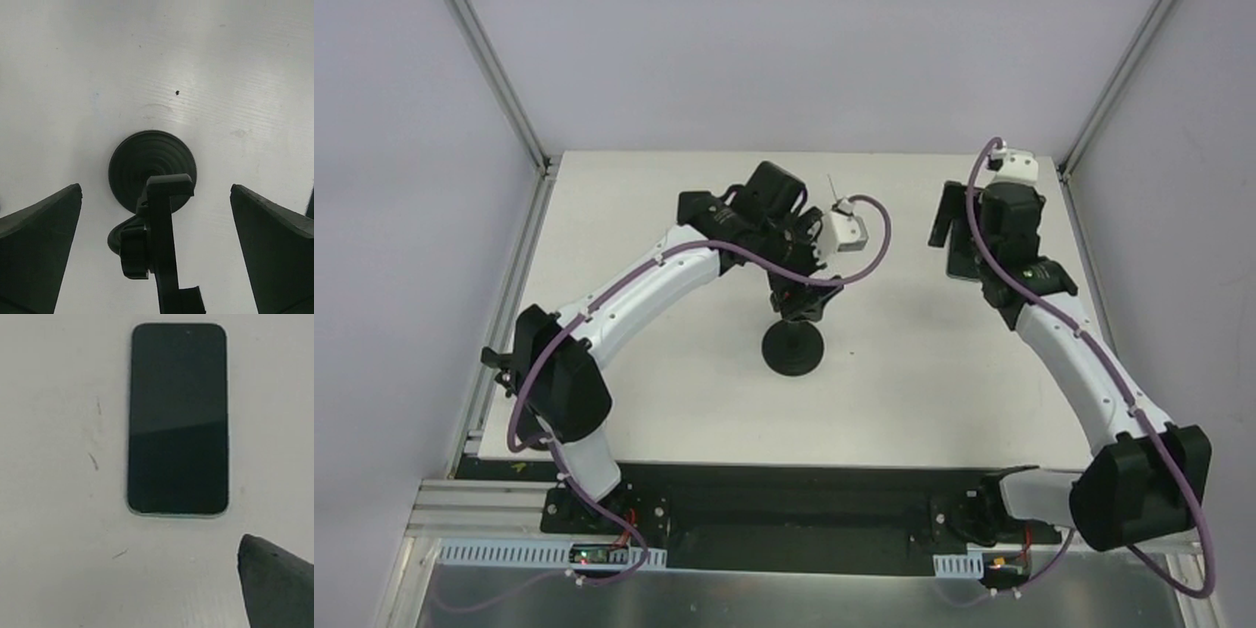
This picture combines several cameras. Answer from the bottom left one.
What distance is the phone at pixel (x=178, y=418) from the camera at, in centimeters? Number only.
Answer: 38.7
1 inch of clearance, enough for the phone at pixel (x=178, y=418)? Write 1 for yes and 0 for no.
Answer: 0
